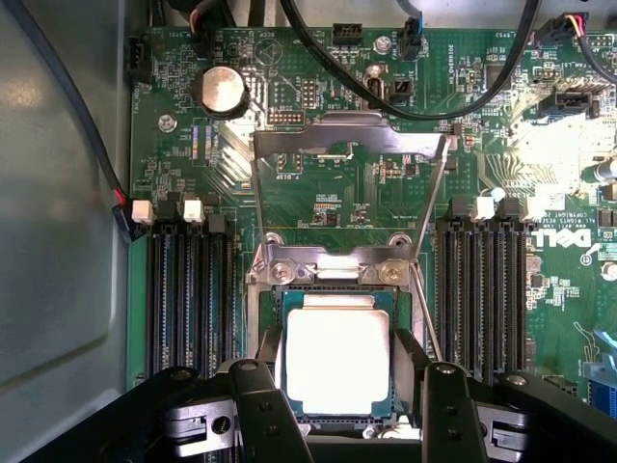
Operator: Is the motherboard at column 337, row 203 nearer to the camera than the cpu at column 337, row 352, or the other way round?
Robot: cpu
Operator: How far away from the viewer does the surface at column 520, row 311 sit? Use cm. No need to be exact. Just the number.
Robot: 16
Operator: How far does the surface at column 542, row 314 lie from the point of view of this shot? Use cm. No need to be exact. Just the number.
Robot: 16
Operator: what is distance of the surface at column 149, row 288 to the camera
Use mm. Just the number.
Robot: 162
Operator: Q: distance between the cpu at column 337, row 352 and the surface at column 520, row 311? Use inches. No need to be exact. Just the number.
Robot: 3
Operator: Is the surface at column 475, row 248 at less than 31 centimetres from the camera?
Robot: Yes.
